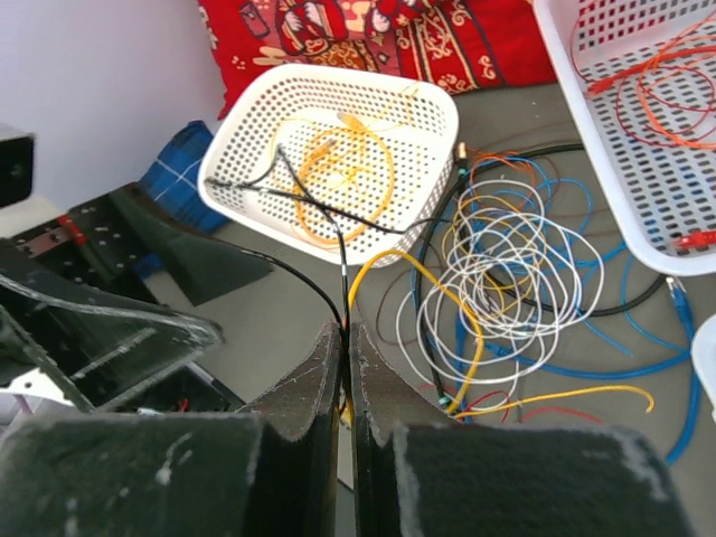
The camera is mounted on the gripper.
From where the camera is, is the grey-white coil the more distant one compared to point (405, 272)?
No.
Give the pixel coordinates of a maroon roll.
This image doesn't seem to have a maroon roll in it.
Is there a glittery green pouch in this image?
No.
